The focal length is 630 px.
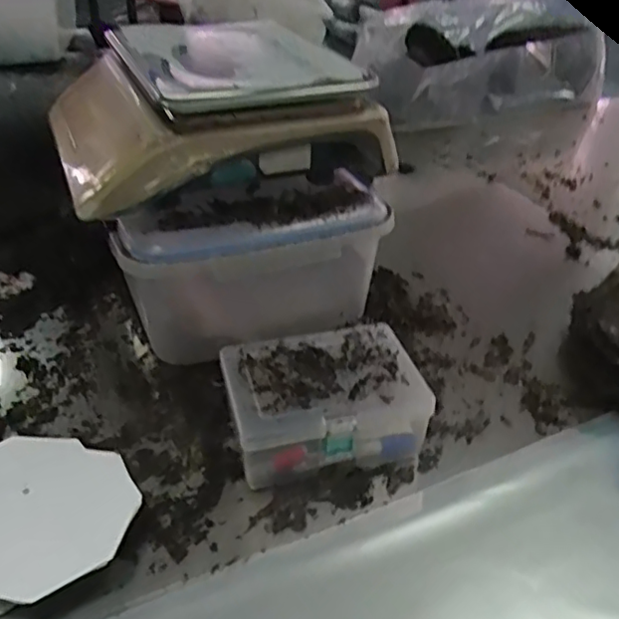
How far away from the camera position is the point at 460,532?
51.5 centimetres

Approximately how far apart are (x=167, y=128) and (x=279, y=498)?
35.7 cm

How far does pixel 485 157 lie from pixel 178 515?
119.3cm

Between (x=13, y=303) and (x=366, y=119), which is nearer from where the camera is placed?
(x=366, y=119)

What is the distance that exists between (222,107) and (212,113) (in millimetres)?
12

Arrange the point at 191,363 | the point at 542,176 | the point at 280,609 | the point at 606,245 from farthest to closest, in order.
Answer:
the point at 542,176
the point at 606,245
the point at 191,363
the point at 280,609

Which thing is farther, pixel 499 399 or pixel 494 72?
pixel 494 72

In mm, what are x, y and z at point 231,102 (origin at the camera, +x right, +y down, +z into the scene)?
(-76, -202, 608)

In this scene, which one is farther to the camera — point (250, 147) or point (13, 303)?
point (13, 303)

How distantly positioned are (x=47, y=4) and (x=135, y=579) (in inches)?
36.72

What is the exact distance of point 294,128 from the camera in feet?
2.127

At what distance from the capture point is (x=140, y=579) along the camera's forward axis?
0.488 meters

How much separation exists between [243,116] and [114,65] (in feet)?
1.040

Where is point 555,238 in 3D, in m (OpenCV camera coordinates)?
(0.383, -0.111, 0.974)

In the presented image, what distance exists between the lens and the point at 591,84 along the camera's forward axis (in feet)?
5.069

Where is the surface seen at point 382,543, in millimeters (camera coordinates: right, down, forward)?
(60, 192, 513)

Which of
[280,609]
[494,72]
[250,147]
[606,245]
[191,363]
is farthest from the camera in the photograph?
[494,72]

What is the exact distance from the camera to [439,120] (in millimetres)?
1348

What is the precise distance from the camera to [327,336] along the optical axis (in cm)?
62.6

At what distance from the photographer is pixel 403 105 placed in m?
1.279

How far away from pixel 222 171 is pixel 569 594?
49.7cm

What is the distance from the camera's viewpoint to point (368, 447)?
1.928 feet

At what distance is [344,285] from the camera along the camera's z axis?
2.343 feet
